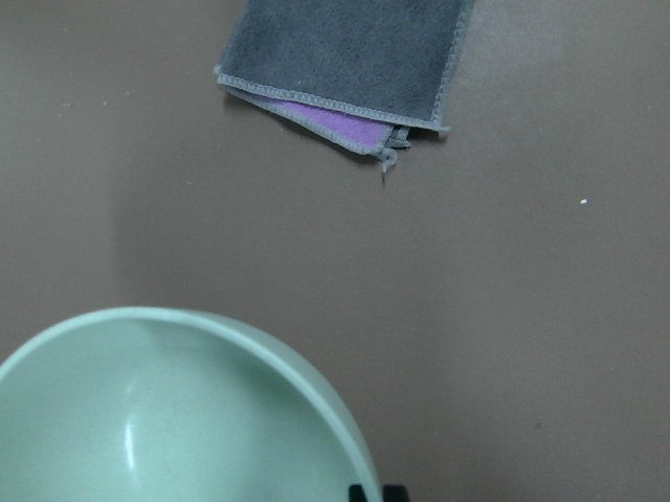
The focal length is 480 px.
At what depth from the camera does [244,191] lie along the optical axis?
0.957 ft

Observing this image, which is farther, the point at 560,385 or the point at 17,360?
the point at 560,385

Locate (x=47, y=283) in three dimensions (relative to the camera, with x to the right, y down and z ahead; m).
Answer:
(-0.188, 0.022, 0.314)

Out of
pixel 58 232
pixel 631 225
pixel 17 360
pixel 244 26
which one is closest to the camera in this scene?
pixel 17 360

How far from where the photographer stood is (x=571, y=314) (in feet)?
0.84

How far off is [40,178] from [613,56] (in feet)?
1.15

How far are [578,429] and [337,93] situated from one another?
224mm

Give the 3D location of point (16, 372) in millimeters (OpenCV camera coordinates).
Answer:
(-123, 47, 185)

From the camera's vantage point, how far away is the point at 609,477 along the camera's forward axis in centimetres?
25.2

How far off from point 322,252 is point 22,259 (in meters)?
0.20

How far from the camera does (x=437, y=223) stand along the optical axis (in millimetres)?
271

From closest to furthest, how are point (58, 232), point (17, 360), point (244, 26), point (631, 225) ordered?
point (17, 360) < point (631, 225) < point (244, 26) < point (58, 232)

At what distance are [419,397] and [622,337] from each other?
111 mm

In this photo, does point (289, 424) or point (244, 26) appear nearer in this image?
point (289, 424)

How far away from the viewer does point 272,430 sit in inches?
7.83

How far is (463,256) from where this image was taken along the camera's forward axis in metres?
0.27

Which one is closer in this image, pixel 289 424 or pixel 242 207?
pixel 289 424

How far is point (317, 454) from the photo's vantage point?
19.4 centimetres

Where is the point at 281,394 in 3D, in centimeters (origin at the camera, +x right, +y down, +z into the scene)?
(-2.3, 6.0, 19.9)

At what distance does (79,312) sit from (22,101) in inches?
5.75

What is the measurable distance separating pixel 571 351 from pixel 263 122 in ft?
0.71

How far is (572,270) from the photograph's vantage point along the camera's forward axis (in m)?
0.26

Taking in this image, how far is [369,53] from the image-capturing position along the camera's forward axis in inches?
10.71
